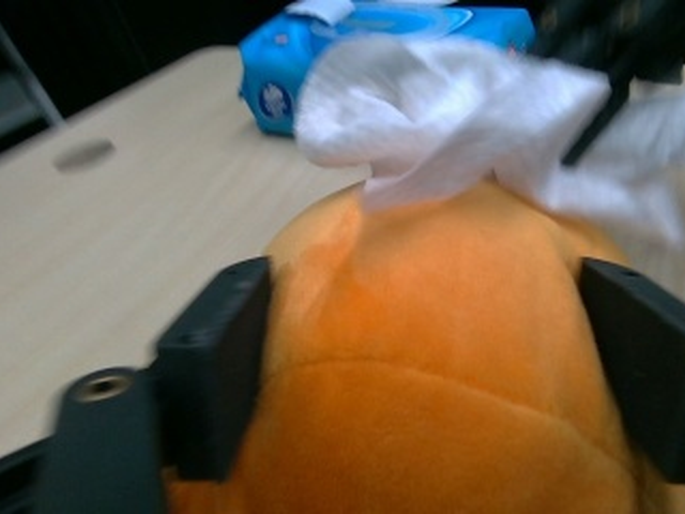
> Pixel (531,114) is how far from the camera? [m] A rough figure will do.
0.10 metres
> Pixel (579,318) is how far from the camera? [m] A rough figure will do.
0.08 metres
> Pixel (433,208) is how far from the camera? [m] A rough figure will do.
0.09 metres
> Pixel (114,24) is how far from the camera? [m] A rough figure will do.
1.60 metres
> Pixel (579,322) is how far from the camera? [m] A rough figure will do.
0.08 metres
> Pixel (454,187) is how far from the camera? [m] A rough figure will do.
0.10 metres
